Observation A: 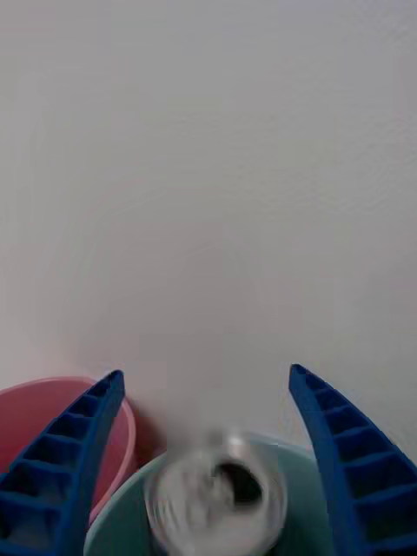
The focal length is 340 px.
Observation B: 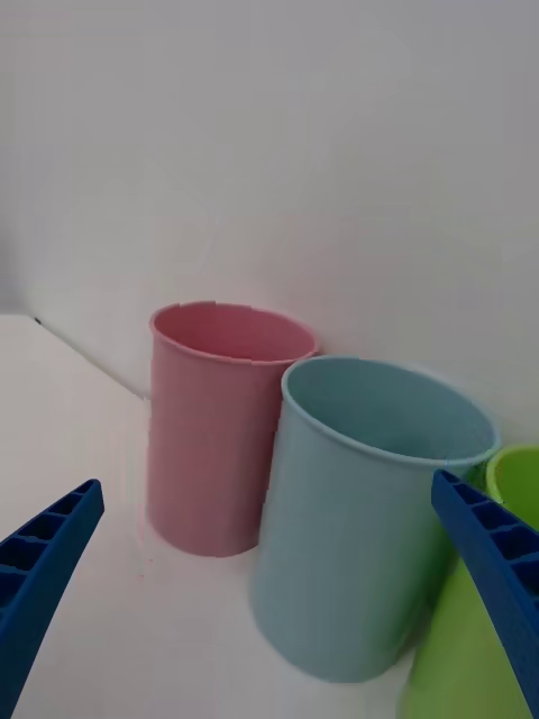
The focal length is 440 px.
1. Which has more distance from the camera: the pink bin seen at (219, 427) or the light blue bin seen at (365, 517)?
The pink bin.
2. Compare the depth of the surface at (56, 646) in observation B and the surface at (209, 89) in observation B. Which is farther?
The surface at (209, 89) in observation B.
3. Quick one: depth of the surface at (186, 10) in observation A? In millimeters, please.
153 mm.
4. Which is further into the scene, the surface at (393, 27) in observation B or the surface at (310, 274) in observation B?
The surface at (310, 274) in observation B.
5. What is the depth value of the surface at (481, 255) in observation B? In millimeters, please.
345 mm.
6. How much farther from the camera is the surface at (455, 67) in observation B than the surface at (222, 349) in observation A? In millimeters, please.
107 mm.
